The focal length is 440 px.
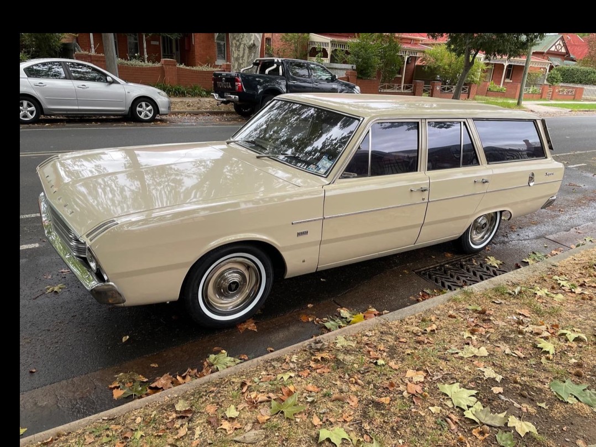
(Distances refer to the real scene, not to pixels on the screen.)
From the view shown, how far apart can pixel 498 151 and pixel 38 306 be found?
196 inches

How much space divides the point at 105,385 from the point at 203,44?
25949 millimetres

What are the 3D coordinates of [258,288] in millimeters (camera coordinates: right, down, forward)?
(-336, 552, 3711)

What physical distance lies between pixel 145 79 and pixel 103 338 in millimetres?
18082

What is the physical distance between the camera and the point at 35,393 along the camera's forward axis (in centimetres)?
288

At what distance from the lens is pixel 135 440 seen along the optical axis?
2332mm

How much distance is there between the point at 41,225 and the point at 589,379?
5.72 meters

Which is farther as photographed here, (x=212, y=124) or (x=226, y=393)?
(x=212, y=124)

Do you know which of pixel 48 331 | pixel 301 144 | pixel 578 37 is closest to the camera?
pixel 48 331

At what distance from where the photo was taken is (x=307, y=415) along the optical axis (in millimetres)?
2588

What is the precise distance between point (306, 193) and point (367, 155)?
832mm

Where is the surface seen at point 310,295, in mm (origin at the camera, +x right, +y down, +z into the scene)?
(128, 710, 4301)

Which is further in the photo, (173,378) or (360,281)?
(360,281)

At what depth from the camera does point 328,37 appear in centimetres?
2759

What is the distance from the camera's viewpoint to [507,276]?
4.65m

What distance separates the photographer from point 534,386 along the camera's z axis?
9.76ft

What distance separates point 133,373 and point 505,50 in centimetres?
2104

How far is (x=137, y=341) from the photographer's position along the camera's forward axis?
11.3 ft

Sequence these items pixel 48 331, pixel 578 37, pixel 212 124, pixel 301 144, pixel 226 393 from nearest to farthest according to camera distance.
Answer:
pixel 226 393
pixel 48 331
pixel 301 144
pixel 212 124
pixel 578 37

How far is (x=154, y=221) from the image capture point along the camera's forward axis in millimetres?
2945

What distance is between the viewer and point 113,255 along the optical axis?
285cm

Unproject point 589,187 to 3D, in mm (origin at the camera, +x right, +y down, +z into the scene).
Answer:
(6129, -762, 9195)

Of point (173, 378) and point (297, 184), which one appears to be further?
point (297, 184)
